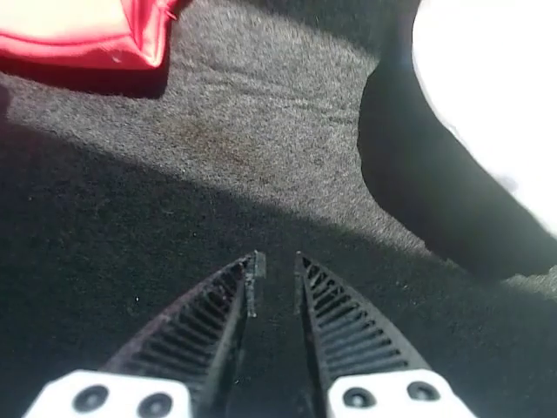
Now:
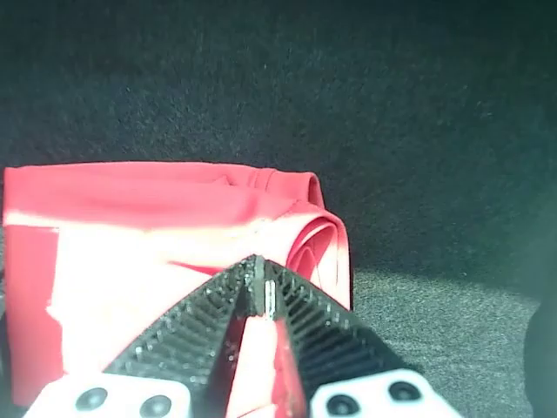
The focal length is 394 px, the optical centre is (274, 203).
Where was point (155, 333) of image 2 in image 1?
on the gripper
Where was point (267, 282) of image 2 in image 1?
moved
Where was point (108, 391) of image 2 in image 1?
on the gripper
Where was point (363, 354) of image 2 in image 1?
on the gripper
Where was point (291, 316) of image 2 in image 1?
on the gripper
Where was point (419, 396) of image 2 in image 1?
on the gripper
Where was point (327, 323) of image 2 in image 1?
on the gripper
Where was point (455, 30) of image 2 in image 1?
out of view
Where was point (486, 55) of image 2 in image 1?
out of view
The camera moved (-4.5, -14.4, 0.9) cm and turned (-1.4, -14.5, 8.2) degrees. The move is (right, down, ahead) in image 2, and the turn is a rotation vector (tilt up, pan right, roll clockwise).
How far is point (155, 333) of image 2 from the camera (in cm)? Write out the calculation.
In image 1: it moves with the camera, so can't triangulate
Estimated depth ≈ 9.4 cm
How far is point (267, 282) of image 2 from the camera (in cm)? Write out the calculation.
In image 1: it moved, so can't triangulate
Estimated depth ≈ 12.3 cm
